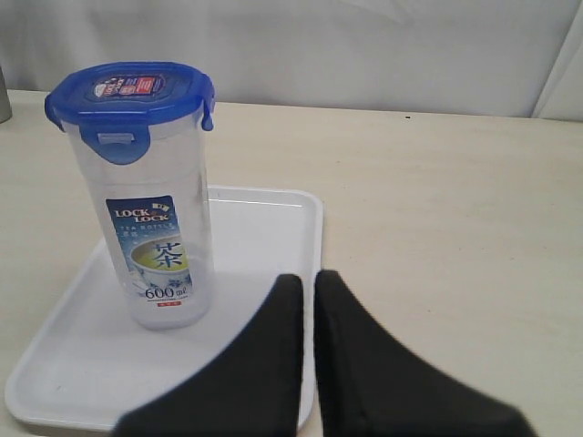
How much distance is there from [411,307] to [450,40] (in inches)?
16.18

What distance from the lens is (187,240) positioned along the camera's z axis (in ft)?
0.953

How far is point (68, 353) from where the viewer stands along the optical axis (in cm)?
31.4

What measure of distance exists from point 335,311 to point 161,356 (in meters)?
0.259

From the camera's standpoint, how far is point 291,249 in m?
0.408

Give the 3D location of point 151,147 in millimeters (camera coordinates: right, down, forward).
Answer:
(-72, -27, 234)

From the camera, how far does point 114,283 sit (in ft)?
1.208

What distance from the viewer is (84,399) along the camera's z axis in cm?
28.7

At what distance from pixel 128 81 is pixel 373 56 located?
18.09 inches

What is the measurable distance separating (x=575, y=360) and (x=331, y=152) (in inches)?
13.07

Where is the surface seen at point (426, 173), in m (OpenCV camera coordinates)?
(0.158, -0.032, 0.525)

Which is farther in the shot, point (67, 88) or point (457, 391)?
point (67, 88)

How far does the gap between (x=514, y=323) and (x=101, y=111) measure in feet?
1.056

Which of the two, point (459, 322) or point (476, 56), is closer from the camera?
point (459, 322)

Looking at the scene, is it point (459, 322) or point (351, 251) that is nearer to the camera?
point (459, 322)

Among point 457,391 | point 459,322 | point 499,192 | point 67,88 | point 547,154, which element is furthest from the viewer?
point 547,154

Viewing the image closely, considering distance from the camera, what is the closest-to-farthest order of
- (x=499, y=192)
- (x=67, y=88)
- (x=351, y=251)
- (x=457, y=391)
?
(x=457, y=391), (x=67, y=88), (x=351, y=251), (x=499, y=192)

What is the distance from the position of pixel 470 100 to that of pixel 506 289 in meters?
0.366

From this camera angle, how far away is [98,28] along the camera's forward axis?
0.663 m

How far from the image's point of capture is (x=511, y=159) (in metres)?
0.555

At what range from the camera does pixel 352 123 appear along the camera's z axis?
632 mm

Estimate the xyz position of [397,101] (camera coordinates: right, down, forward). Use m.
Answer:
(0.159, -0.148, 0.672)

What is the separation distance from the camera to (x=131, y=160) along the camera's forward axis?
23.7 cm
